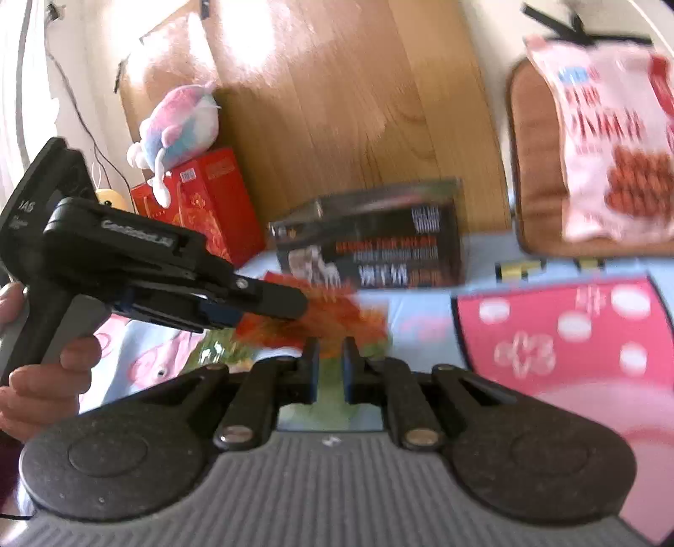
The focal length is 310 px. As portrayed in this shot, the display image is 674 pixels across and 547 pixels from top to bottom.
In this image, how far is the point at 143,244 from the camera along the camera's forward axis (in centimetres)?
11.7

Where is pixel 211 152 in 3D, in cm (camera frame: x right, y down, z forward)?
(-18.7, -18.3, 44.6)

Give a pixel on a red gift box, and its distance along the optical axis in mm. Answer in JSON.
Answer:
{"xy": [207, 198], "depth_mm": 442}

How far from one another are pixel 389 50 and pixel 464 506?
431 mm

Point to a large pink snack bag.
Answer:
(611, 147)

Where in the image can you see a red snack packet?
(337,320)

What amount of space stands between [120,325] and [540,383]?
1.690 ft

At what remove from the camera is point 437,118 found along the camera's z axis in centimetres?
35.4

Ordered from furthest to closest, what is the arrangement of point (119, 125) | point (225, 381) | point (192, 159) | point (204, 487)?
point (119, 125), point (192, 159), point (225, 381), point (204, 487)

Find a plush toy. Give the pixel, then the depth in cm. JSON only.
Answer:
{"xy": [181, 122], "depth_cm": 39.3}

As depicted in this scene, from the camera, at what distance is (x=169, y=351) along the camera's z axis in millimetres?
294

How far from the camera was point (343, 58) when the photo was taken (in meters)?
0.35

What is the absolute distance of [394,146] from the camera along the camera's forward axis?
402mm

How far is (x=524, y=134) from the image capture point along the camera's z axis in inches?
12.27

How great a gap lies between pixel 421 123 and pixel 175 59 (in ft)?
1.58

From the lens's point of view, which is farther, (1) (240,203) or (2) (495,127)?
(1) (240,203)

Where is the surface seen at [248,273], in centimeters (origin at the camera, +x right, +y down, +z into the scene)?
(-12.2, 0.8, 46.0)

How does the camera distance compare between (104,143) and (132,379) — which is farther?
(104,143)

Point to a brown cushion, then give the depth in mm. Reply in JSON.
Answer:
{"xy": [535, 168], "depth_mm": 324}

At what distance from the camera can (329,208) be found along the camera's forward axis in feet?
1.38

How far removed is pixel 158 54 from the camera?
0.46 meters

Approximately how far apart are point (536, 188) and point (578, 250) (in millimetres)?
130
